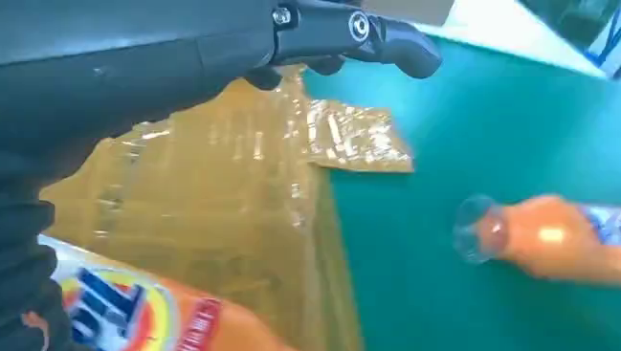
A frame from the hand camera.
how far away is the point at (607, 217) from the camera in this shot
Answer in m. 0.35 metres
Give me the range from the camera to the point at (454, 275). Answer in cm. 35 centimetres
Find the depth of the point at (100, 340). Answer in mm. 195 millimetres
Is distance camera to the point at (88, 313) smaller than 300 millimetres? Yes
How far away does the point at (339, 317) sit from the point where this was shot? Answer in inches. 11 inches
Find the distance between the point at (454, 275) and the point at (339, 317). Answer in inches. 5 inches
